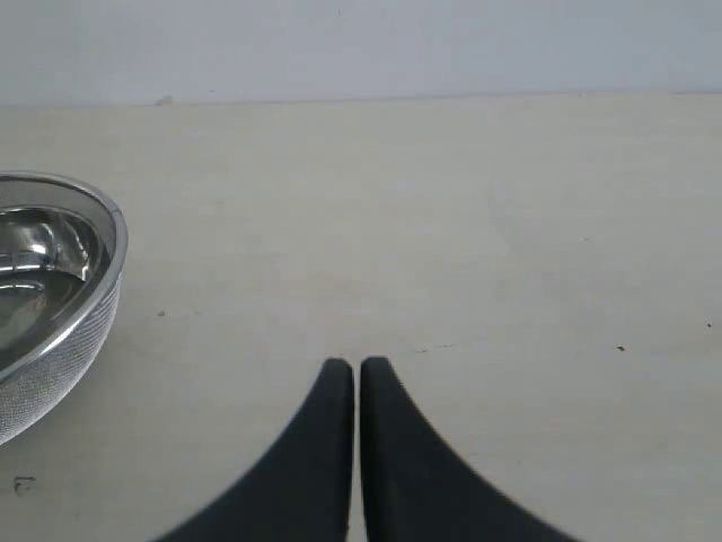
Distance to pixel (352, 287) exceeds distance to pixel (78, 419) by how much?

It's 0.082 m farther away.

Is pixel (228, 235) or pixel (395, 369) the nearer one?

Pixel (395, 369) is closest.

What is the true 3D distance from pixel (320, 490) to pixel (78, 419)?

Estimated: 0.292 m.

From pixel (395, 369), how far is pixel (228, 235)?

Roughly 0.192 m.

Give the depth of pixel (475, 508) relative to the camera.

Its depth is about 0.066 m.

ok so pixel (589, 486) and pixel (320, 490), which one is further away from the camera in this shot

Pixel (589, 486) lies farther out.

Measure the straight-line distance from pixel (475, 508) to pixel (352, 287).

Close to 0.328 m.

